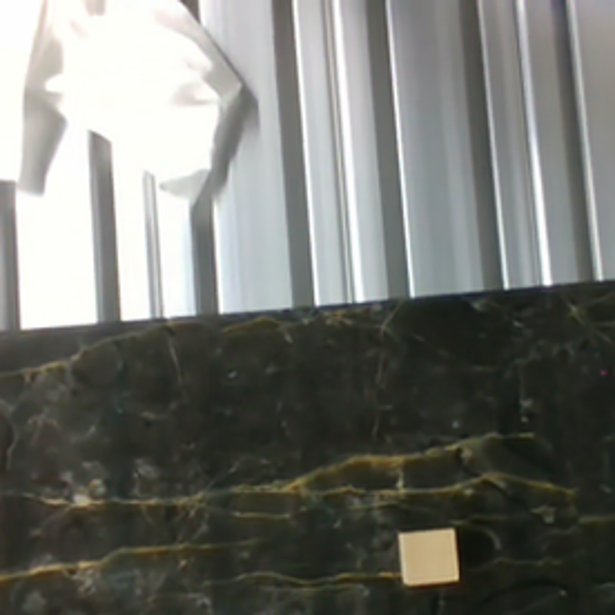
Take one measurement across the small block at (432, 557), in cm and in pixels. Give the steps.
Actual span: about 2.2 cm
Endpoints: (403, 560), (458, 555)
Span in pixels = sqrt((458 - 403)^2 + (560 - 555)^2) = 55 px
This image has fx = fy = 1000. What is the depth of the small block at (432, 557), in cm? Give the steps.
Distance = focal length * actual span / span in pixels = 1000 * 2.2 / 55 = 40.0 cm
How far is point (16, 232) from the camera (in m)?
0.41
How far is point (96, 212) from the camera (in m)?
0.41
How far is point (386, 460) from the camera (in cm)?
40.6
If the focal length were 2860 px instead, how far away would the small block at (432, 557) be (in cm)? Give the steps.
Distance = focal length * actual span / span in pixels = 2860 * 2.2 / 55 = 114.4 cm
